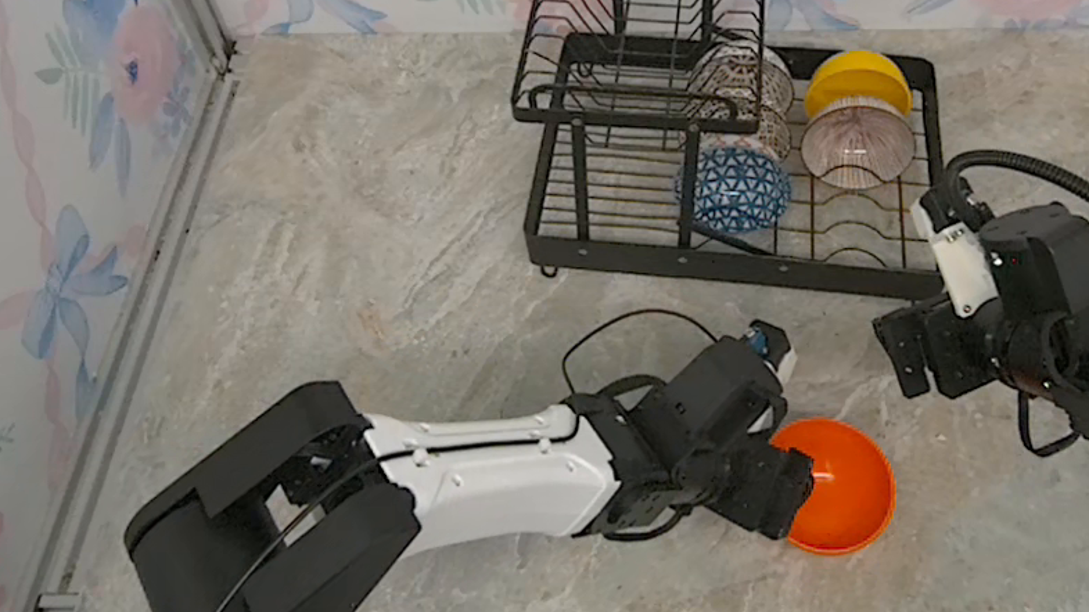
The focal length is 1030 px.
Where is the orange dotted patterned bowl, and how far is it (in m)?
(758, 121), 0.843 m
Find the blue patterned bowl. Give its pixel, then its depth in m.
(741, 191), 1.057 m
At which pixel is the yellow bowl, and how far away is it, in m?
(851, 74), 1.073 m
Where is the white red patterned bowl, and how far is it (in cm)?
(754, 92), 84.6 cm
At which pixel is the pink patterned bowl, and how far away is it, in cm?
(858, 143), 109.8 cm
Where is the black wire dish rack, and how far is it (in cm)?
(672, 140), 88.8 cm
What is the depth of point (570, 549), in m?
0.863
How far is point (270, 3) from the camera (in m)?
1.223
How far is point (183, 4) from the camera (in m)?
1.176
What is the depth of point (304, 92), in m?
1.186
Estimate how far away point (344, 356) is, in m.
0.973
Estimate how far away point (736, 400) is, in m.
0.694
